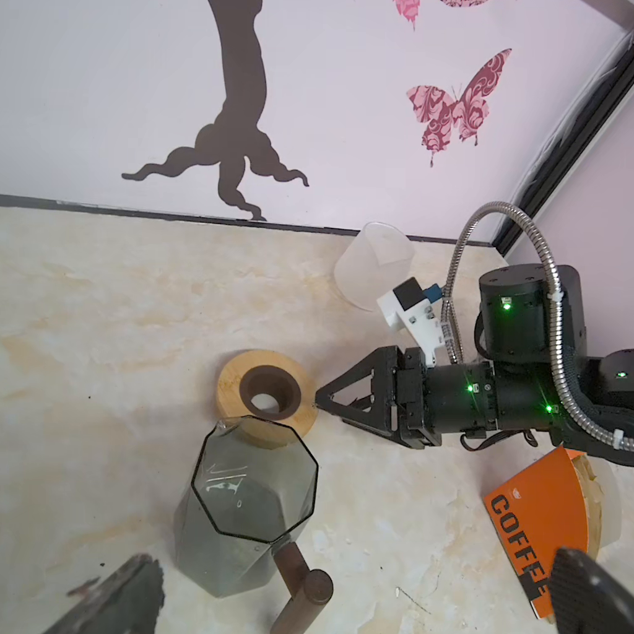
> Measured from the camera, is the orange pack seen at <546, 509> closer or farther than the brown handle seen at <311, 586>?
farther
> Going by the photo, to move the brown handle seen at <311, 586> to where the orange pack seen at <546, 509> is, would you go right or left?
right
